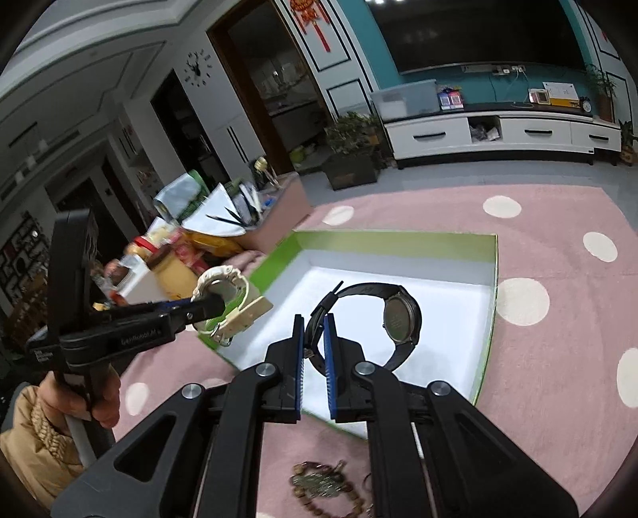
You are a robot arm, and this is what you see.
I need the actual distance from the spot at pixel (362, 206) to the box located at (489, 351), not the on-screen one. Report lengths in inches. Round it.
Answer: Around 16 inches
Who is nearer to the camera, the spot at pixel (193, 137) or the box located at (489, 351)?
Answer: The box located at (489, 351)
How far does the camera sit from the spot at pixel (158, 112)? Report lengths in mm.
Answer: Around 2719 millimetres
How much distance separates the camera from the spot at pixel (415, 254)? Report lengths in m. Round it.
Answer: Around 0.26 metres
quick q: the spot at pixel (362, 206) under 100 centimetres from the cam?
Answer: Yes
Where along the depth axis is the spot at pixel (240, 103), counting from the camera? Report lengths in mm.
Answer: Around 2181 millimetres
